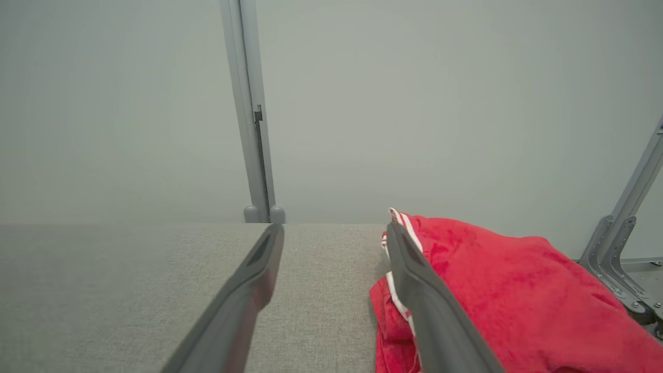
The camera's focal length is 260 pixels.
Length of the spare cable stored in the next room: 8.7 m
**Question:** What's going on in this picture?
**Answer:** Two dark gripper fingers reach over a grey, textured surface where a crumpled piece of red fabric with white edging lies, with pale panels and metal posts behind it.

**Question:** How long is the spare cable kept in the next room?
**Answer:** 8.7 m

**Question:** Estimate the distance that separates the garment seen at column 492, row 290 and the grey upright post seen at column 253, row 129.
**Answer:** I'd say 608 millimeters.

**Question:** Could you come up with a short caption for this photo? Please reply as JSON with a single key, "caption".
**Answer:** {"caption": "A gripper reaching toward crumpled red fabric with white edging on a grey surface"}

